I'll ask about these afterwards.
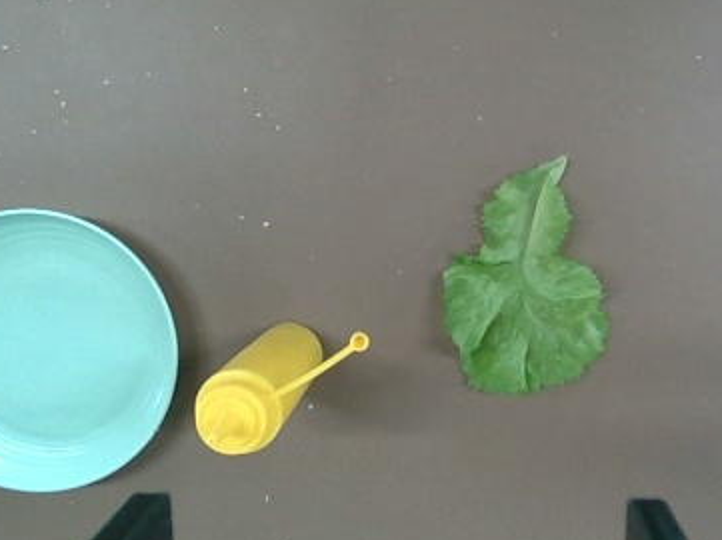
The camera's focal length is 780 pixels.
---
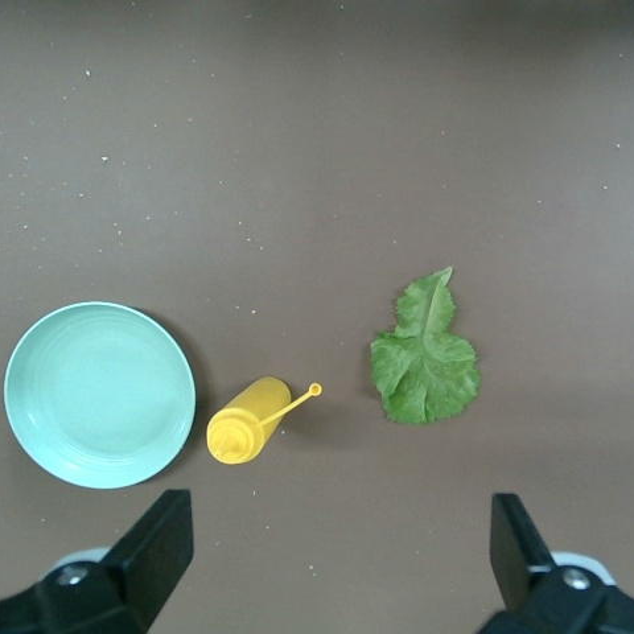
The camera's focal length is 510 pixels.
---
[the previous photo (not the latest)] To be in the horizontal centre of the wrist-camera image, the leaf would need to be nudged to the left.
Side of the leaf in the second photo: right.
